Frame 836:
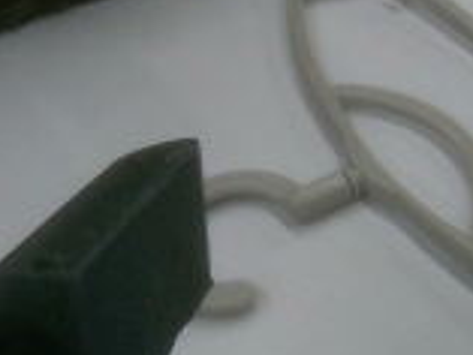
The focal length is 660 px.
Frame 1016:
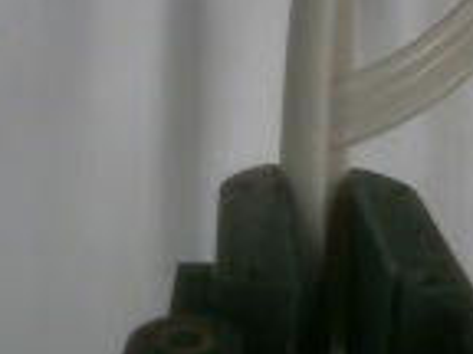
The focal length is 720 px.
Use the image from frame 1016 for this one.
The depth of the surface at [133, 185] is 7 inches.
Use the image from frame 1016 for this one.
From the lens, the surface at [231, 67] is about 7 inches away.
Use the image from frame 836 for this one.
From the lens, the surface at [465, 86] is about 12 inches away.
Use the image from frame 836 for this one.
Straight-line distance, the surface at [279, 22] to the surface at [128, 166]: 11 inches.
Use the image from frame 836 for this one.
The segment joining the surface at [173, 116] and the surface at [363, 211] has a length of 4 inches.
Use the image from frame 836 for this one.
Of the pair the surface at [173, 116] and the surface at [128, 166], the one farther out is the surface at [173, 116].
